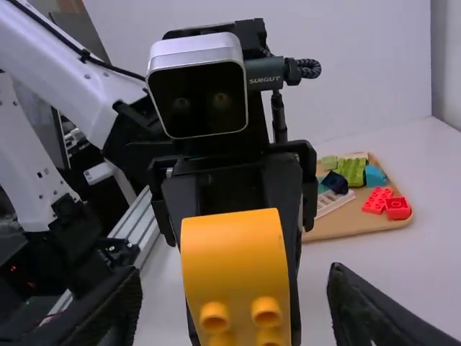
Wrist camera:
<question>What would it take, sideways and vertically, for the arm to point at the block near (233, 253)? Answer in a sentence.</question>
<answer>To point right at the block near (233, 253), I need to shift 0 mm right and 15 mm up.</answer>
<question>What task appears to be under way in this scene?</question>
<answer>Robotic equipment appears to be handling toy building blocks.</answer>
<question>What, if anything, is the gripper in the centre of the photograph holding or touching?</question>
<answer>It appears to be holding a curved orange toy block with round studs.</answer>
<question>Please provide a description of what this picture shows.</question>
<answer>A black robotic gripper with a camera mounted on a white arm is seen with an orange studded block, while a wooden board bearing colourful blocks rests on a white surface behind it.</answer>
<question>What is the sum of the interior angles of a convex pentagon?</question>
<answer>540 degrees</answer>
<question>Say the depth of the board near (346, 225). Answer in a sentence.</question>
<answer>In this image, the depth of the board near (346, 225) is roughly 473 mm.</answer>
